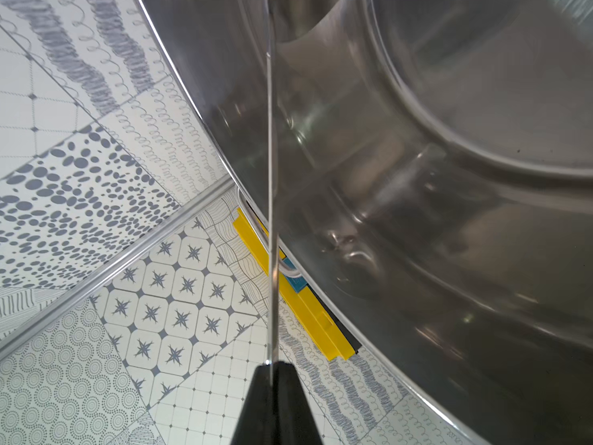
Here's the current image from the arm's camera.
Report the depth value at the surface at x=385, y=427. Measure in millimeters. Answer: Somewhere near 679mm.
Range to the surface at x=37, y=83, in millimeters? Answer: It's roughly 265mm from the lens.
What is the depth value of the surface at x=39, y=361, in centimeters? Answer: The depth is 61.8cm.
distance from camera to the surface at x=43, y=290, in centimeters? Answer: The surface at x=43, y=290 sits about 56.4cm away.
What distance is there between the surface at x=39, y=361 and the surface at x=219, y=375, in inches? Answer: The distance is about 17.9in.
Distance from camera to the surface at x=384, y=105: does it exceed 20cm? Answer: yes
